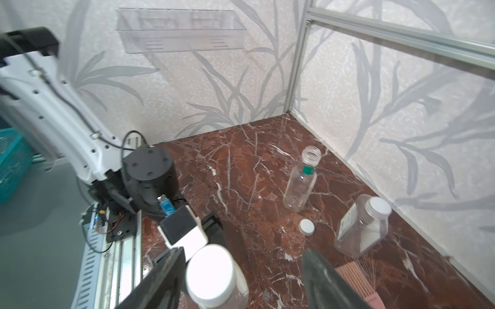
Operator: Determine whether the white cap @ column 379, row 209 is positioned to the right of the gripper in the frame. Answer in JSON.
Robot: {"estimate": true}
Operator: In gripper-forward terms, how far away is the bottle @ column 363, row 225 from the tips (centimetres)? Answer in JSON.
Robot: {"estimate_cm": 20.2}
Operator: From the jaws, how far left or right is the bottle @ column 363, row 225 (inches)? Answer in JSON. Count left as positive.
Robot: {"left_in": -9.9}
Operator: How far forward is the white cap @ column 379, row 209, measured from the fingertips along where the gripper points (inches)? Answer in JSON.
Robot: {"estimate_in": 8.2}
